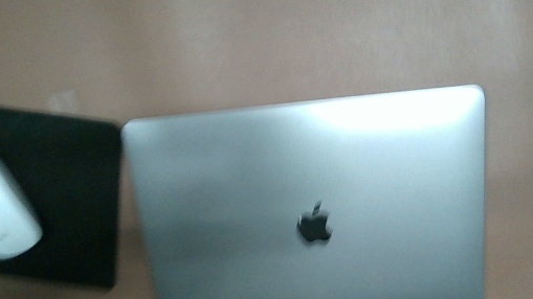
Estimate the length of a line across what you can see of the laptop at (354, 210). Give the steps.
Real span ≈ 30.2 cm
Edge pixels: (143, 232), (484, 197)
Span in pixels = √((484 − 143)² + (232 − 197)²) = 343 px
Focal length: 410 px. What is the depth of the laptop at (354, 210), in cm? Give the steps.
Depth = focal length × real span / span in pixels = 410 × 30.2 / 343 = 36.1 cm
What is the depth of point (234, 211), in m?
0.36
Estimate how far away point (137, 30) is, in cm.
33.0
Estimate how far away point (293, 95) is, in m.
0.34
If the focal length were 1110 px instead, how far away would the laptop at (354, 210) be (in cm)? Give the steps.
Depth = focal length × real span / span in pixels = 1110 × 30.2 / 343 = 97.7 cm
